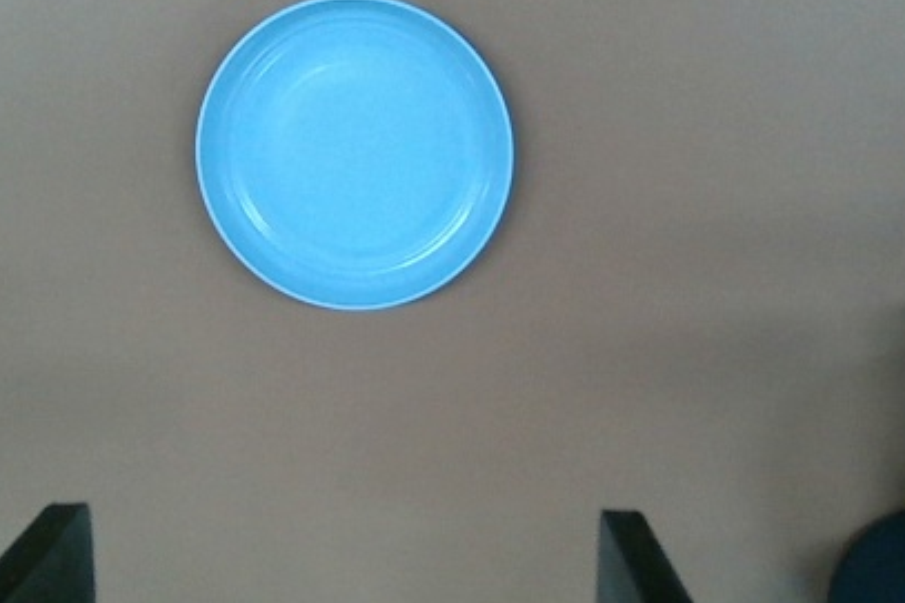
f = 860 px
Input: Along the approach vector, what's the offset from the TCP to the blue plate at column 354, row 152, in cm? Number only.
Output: 40.5
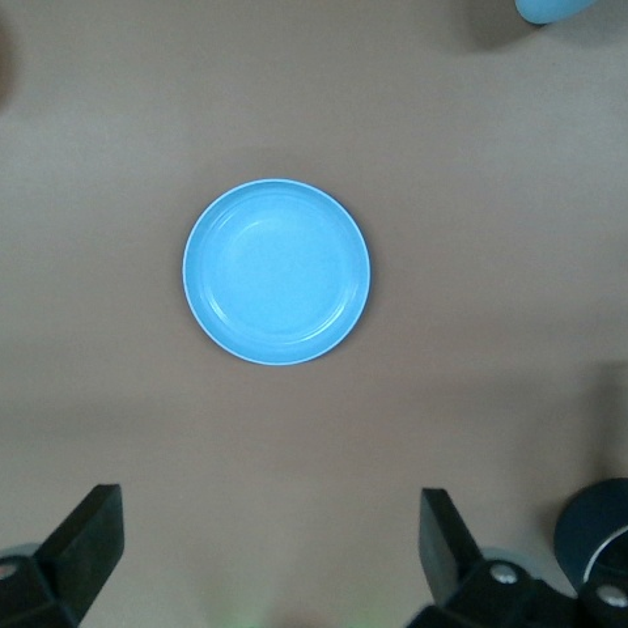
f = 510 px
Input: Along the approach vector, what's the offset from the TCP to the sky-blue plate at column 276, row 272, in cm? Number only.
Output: 40.4
